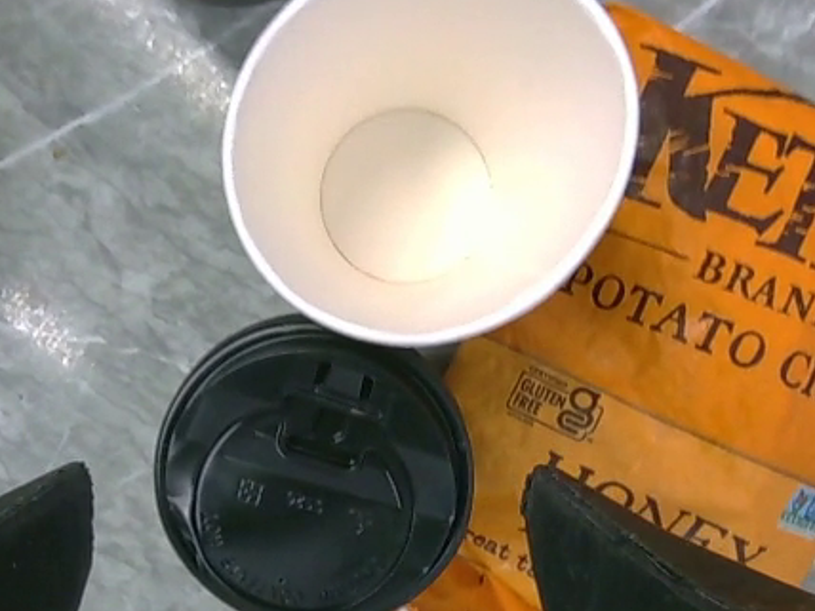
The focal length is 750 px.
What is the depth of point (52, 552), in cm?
12.7
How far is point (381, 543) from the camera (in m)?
0.204
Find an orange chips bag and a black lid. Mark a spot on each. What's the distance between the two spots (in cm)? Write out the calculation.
Orange chips bag: pixel (711, 370), depth ≈ 26.4 cm
Black lid: pixel (313, 461), depth ≈ 20.1 cm
Difference across the image ≈ 14.2 cm
Depth difference = 26.4 − 20.1 = 6.3 cm
Total distance = √(difference across the image² + depth difference²) = √(14.2² + 6.3²) = 15.5 cm
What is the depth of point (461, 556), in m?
0.307
